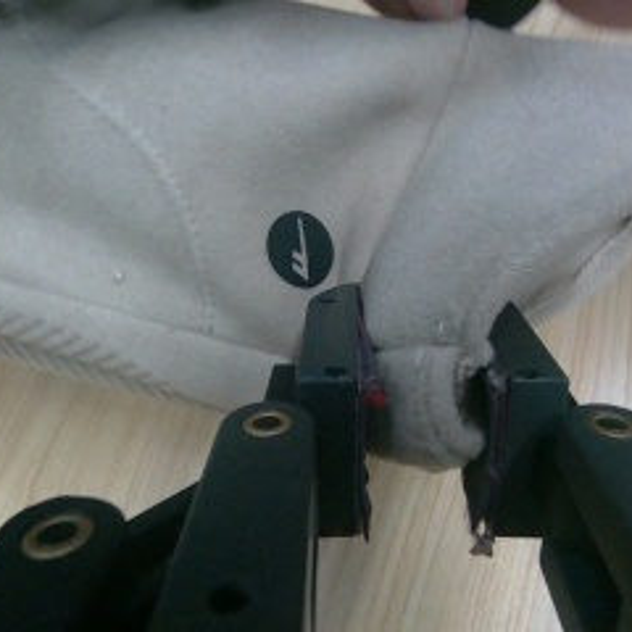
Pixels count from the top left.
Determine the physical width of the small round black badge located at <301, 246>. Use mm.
13 millimetres
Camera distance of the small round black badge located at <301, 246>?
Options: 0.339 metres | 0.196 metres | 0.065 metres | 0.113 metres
0.113 metres
